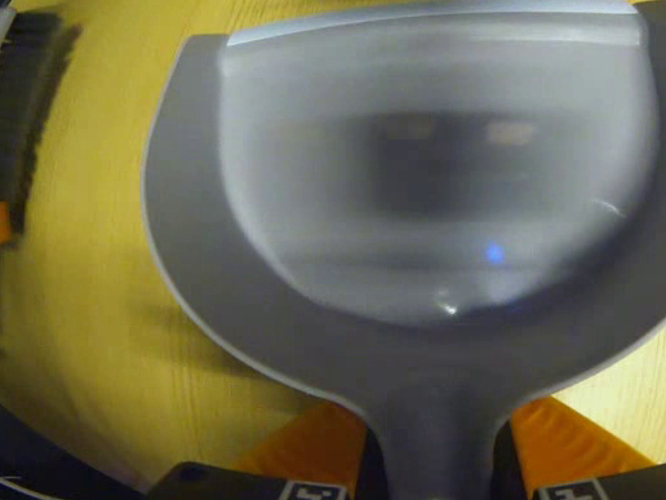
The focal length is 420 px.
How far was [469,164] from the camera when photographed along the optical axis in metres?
0.135

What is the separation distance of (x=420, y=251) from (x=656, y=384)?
0.104m

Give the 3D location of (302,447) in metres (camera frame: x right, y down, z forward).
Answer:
(-0.012, 0.063, 0.104)

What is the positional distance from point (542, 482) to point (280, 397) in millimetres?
103

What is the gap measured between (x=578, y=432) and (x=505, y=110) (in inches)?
4.88

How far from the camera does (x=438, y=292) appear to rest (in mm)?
140

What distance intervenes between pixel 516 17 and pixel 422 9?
0.122 ft

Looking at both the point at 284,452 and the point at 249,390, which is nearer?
the point at 284,452

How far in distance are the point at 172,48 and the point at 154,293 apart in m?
0.140

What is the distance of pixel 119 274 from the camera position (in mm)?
183

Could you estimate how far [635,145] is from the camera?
0.375ft

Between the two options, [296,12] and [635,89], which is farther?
[296,12]

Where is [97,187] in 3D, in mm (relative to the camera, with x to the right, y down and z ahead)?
(-128, -31, 193)

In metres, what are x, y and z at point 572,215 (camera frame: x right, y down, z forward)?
(0.082, -0.012, 0.124)

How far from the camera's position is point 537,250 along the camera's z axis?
12.8 centimetres

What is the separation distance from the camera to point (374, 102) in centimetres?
14.6

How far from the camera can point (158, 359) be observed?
0.567ft

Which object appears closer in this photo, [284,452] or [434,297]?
[284,452]

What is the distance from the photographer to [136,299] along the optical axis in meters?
0.178

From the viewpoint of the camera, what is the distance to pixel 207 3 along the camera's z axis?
18.2 cm

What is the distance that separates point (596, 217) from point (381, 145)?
84 millimetres
